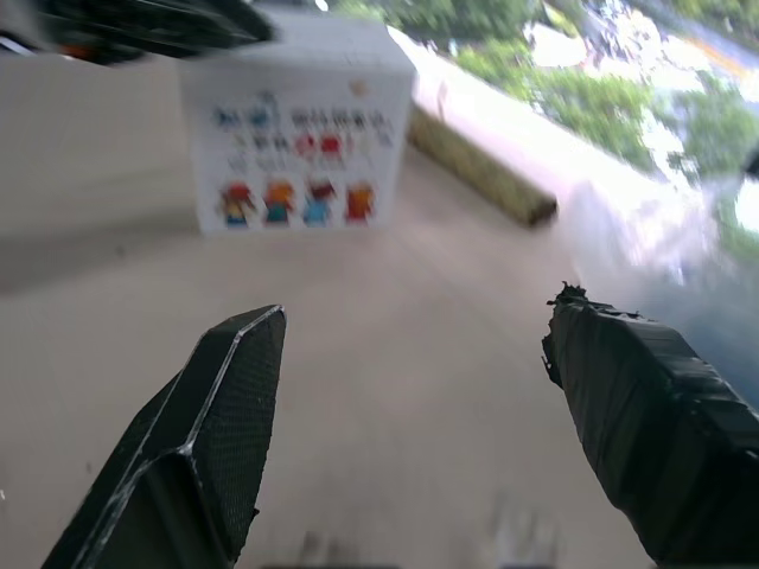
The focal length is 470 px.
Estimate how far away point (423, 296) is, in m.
0.39
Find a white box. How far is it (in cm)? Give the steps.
Location: (297, 117)
Edge pixels: (188, 122), (408, 114)
Size in the image = sqrt((408 - 188)**2 + (122 - 114)**2) = 220 px
Actual size ~ 16.8 cm
Distance = focal length * actual size / size in the image = 470 * 16.8 / 220 = 35.9 cm
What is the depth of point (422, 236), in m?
0.45
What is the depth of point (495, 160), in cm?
48.2
